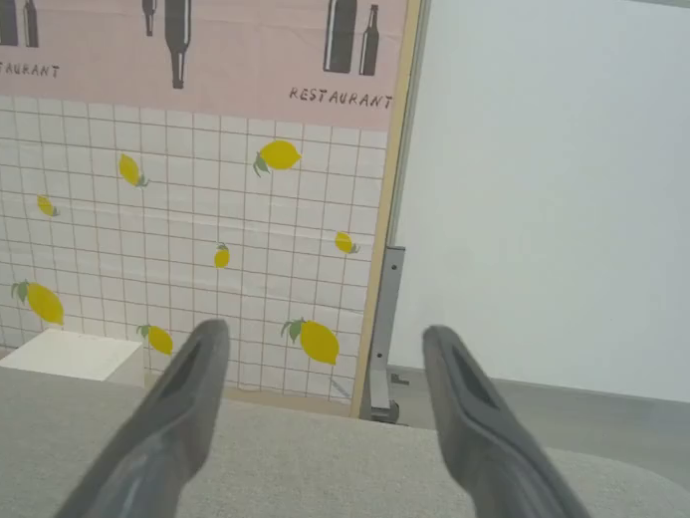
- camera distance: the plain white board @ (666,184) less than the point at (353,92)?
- no
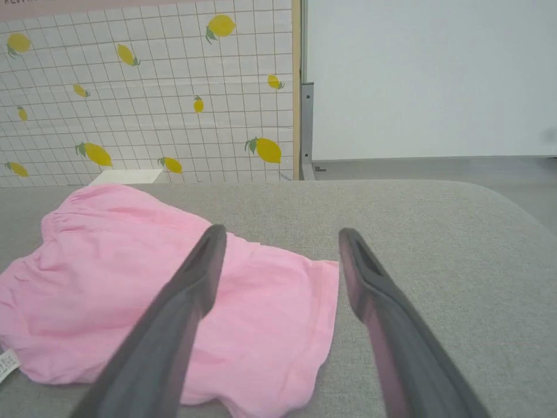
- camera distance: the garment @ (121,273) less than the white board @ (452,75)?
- yes
